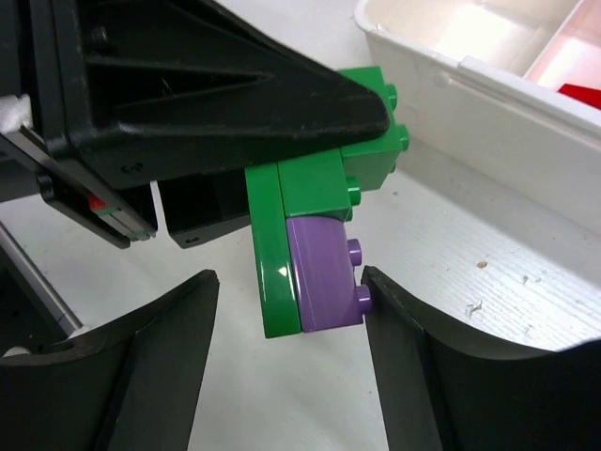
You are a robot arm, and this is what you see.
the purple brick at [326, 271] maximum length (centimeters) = 3.1
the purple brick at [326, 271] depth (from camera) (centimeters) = 10.2
